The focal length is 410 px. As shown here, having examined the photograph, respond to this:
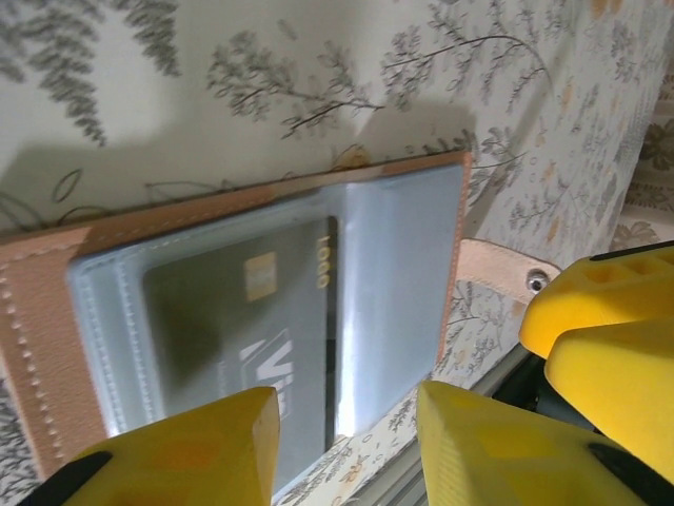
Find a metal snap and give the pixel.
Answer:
(537,280)

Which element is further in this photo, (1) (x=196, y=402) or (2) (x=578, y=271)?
(2) (x=578, y=271)

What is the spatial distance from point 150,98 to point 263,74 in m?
0.028

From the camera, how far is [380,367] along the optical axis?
5.95 inches

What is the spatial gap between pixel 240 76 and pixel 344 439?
0.145 m

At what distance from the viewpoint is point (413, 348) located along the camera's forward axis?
0.168 metres

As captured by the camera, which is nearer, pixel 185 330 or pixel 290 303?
pixel 185 330

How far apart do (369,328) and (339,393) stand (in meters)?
0.026

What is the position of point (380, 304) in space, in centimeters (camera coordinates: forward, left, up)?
(13.9, -1.4, -1.7)

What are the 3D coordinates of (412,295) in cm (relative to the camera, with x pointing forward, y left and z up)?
(15.4, -2.7, -1.6)

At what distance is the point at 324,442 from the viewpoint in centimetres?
14.3

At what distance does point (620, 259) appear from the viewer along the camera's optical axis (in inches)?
5.18

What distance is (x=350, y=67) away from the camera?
0.371 ft

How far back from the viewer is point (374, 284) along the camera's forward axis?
0.440 ft

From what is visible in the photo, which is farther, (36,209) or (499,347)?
(499,347)

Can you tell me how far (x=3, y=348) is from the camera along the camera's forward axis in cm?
6.9

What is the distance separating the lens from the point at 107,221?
7.6 centimetres

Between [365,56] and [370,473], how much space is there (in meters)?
0.186
